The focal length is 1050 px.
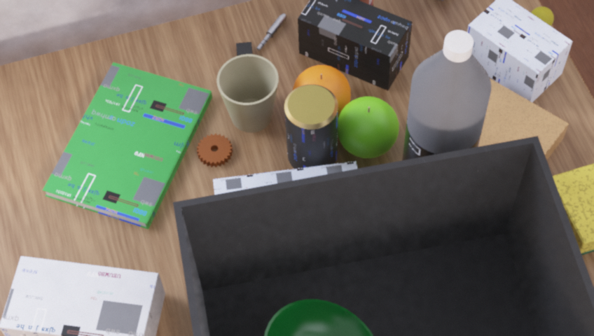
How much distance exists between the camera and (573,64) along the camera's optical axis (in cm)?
145.5

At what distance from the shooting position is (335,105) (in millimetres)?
1285

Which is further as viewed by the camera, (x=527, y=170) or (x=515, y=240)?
(x=515, y=240)

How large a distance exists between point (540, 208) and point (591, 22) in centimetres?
135.3

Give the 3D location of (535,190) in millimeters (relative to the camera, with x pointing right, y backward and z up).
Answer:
(263, -1157, -24)

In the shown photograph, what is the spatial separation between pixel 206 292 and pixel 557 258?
42.9 cm

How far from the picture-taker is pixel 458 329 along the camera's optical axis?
4.131 feet

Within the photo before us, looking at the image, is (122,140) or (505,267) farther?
(122,140)

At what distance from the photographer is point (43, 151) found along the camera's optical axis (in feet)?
4.610

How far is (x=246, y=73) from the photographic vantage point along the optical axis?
1.397 meters

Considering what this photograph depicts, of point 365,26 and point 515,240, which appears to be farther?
point 365,26

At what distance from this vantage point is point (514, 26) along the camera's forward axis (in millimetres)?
1398

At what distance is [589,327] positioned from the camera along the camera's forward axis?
105.9 centimetres

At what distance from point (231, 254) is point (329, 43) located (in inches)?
13.89

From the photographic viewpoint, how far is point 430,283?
1290 millimetres

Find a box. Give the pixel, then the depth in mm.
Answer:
(355, 39), 1387 mm

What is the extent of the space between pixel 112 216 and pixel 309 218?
301mm

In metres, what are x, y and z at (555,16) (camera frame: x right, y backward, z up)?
(0.590, -2.398, 0.346)
